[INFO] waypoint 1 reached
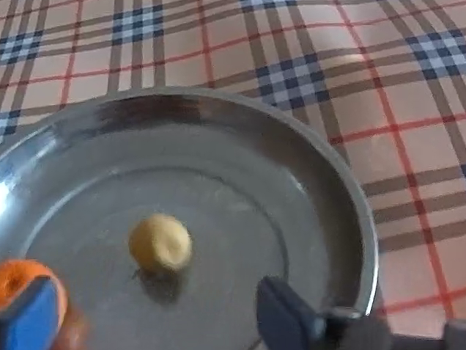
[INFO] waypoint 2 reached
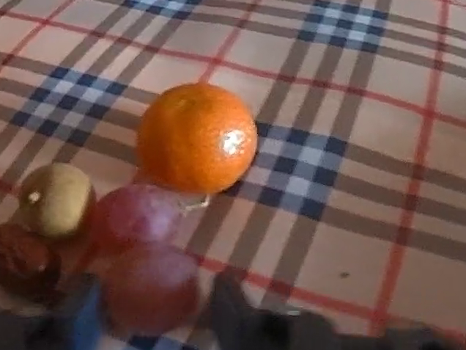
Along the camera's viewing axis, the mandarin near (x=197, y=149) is eighteen centimetres out.
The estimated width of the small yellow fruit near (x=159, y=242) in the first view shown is three centimetres.
